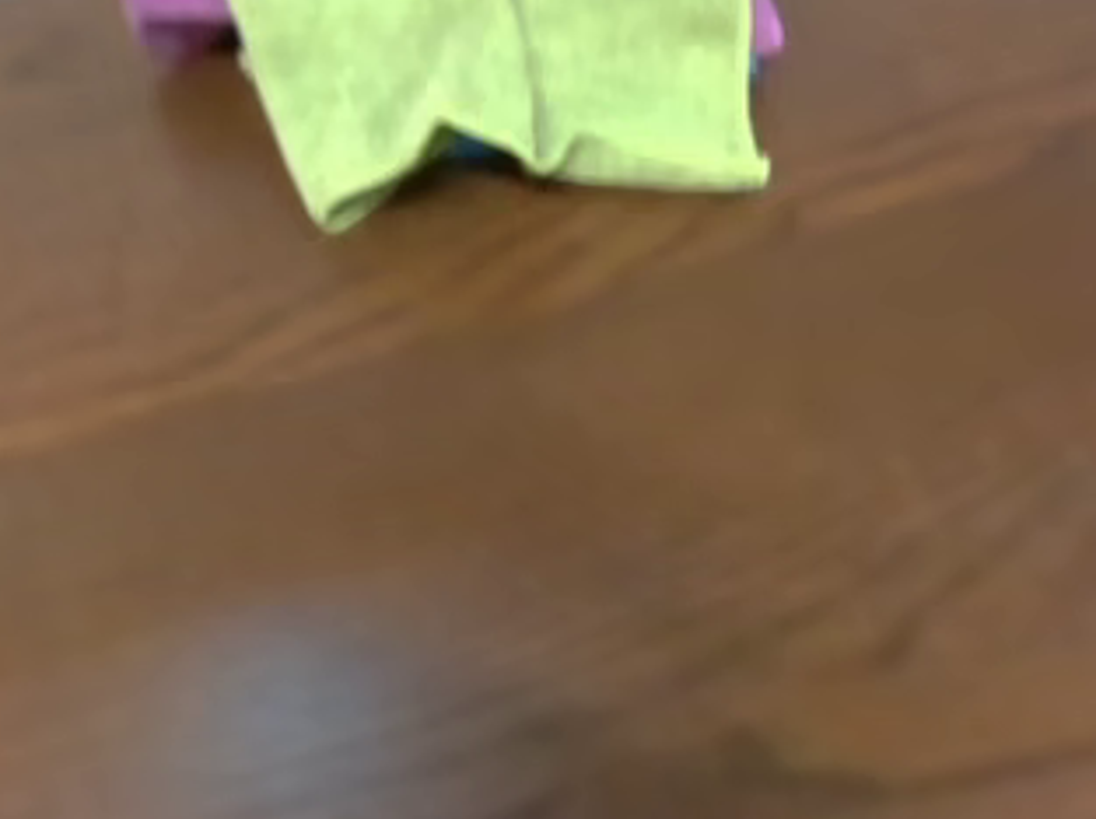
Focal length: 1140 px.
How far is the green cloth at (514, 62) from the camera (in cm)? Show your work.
True size: about 20.4 cm
Edge pixels: (258, 83), (750, 44)
Size in pixels = sqrt((750 - 258)^2 + (83 - 44)^2) = 494 px
Distance = focal length * true size / size in pixels = 1140 * 20.4 / 494 = 47.1 cm
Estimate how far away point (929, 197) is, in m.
0.443
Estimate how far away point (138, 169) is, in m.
0.493
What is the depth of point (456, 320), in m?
0.422
